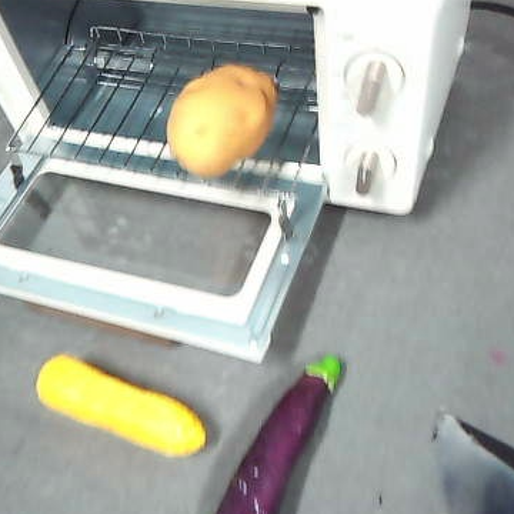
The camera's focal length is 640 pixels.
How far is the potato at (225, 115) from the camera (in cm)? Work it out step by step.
True size ≈ 8.9 cm
Edges: (172, 150), (275, 83)
Size in the image = √((275 - 172)² + (150 - 83)²) = 123 px
Distance = focal length × true size / size in the image = 640 × 8.9 / 123 = 46.3 cm
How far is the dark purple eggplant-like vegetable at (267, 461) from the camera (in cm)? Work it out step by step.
True size ≈ 3.0 cm
Edges: (245, 452), (290, 471)
Size in the image = √((290 - 245)² + (471 - 452)²) = 49 px
Distance = focal length × true size / size in the image = 640 × 3.0 / 49 = 39.2 cm
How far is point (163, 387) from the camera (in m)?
0.480
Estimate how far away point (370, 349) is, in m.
0.468
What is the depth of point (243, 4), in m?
0.389
